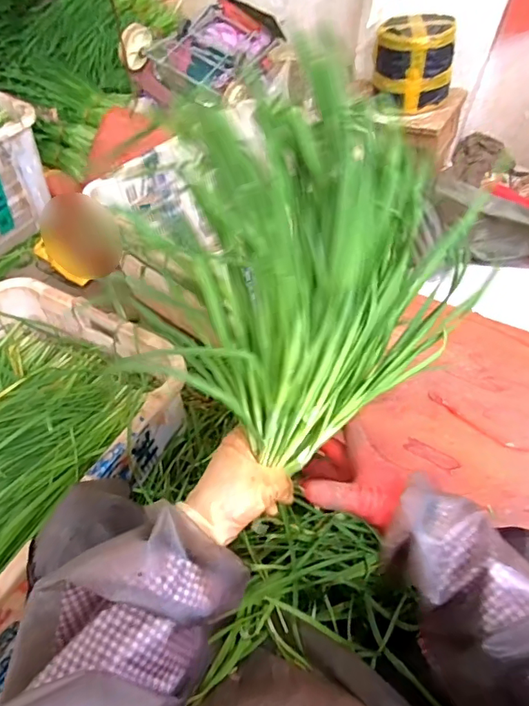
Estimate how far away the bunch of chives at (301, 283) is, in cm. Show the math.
Edges: (175, 103), (411, 377)
Actual size ≈ 36.7 cm
Size in the image = √((411 − 175)² + (377 − 103)²) = 362 px
Focal length ≈ 480 px
Distance from the camera = focal length × actual size / size in the image = 480 × 36.7 / 362 = 48.7 cm
